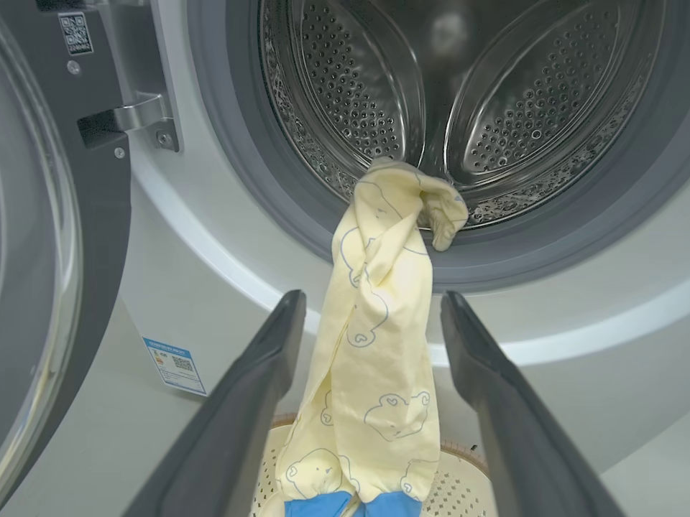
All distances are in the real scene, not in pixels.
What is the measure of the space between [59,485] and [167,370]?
0.596ft

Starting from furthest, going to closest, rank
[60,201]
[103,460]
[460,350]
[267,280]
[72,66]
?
[103,460] > [267,280] > [72,66] > [60,201] > [460,350]

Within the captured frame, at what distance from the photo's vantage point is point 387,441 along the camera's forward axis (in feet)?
1.199

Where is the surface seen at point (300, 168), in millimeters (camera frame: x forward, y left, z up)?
(339, 42, 86)

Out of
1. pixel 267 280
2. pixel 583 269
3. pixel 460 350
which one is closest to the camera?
pixel 460 350

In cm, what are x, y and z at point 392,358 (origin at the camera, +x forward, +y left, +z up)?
(30.1, -4.0, -8.6)

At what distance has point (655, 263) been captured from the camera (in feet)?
0.777

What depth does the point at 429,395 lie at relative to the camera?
1.166 ft

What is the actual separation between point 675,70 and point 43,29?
33.6 centimetres

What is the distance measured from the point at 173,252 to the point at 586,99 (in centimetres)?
58.8

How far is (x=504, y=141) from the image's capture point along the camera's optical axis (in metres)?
0.556

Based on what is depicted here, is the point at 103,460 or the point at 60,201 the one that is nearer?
the point at 60,201

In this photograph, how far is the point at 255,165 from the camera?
274 millimetres

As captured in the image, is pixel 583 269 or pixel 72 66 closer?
pixel 72 66

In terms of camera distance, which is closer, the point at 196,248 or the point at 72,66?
the point at 72,66

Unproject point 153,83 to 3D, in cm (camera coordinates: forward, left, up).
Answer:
(24.6, 13.2, 12.1)

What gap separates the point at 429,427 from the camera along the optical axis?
1.194ft

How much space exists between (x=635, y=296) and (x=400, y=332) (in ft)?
0.610

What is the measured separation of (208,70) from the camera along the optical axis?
0.233m

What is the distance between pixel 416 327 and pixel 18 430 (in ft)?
0.791

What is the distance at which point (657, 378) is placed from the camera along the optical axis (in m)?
0.283

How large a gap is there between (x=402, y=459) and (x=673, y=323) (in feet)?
0.959

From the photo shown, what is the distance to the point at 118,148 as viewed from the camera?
9.30 inches
